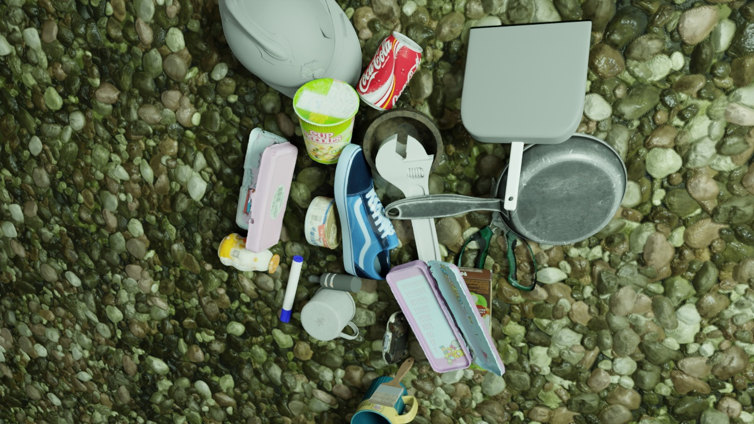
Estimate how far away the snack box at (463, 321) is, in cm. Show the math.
Endpoints: (442, 262), (490, 370)
Actual size ~ 20.1 cm
Apparent size = sqrt((490 - 442)**2 + (370 - 262)**2) = 118 px
Focal length ~ 540 px
Depth = focal length * actual size / apparent size = 540 * 20.1 / 118 = 92.0 cm
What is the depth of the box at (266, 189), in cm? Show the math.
Endpoints: (275, 134), (251, 251)
Actual size ~ 21.0 cm
Apparent size = sqrt((275 - 251)**2 + (251 - 134)**2) = 119 px
Depth = focal length * actual size / apparent size = 540 * 21.0 / 119 = 95.3 cm
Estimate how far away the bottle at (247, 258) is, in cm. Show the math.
Endpoints: (220, 242), (276, 271)
Actual size ~ 11.6 cm
Apparent size = sqrt((276 - 220)**2 + (271 - 242)**2) = 63 px
Depth = focal length * actual size / apparent size = 540 * 11.6 / 63 = 99.4 cm
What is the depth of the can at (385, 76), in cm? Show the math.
Endpoints: (410, 38), (368, 105)
Actual size ~ 11.8 cm
Apparent size = sqrt((410 - 368)**2 + (105 - 38)**2) = 79 px
Depth = focal length * actual size / apparent size = 540 * 11.8 / 79 = 80.7 cm
